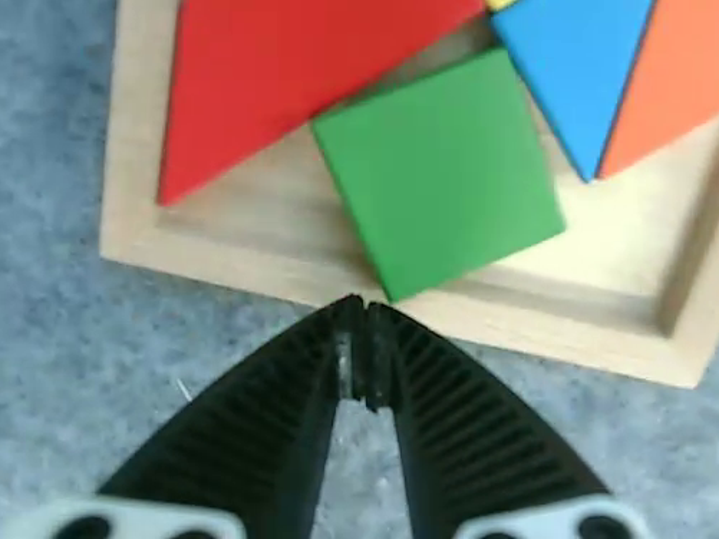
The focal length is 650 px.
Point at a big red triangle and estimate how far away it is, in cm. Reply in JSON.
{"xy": [294, 10], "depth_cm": 10.6}
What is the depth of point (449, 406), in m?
0.095
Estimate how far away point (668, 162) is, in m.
0.120
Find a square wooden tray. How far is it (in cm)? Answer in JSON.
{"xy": [132, 158], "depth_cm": 11.7}
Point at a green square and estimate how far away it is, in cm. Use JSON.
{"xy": [436, 174], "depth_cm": 11.3}
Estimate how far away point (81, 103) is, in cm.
12.2
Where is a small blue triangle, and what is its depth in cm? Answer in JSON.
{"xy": [587, 29], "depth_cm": 10.6}
